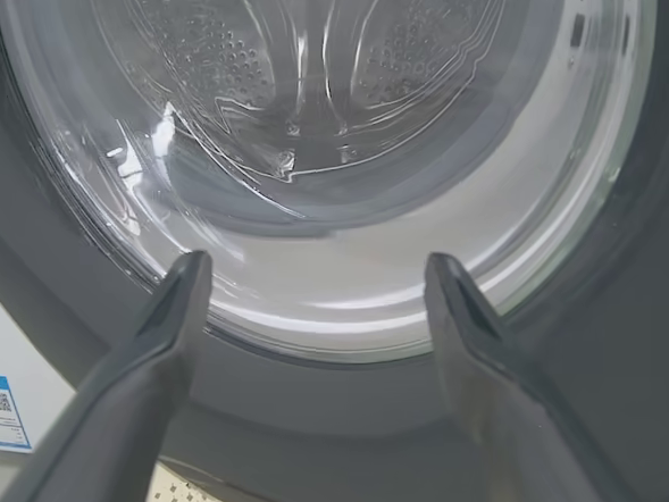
the spot at pixel (x=289, y=70) depth estimate ... 35.8 cm.
the spot at pixel (x=286, y=75) to the spot at pixel (x=289, y=70) dist ... 0.3 cm.
the spot at pixel (x=286, y=75) z distance from camera ... 36.0 cm.
viewer distance to the spot at pixel (x=317, y=48) ... 35.2 cm.
Euclidean distance the spot at pixel (x=408, y=35) to the spot at pixel (x=276, y=5) ... 8.6 cm.
the spot at pixel (x=276, y=5) z-depth ... 33.7 cm.
distance camera to the spot at pixel (x=339, y=52) ... 35.4 cm.
the spot at pixel (x=318, y=23) depth ... 34.5 cm.
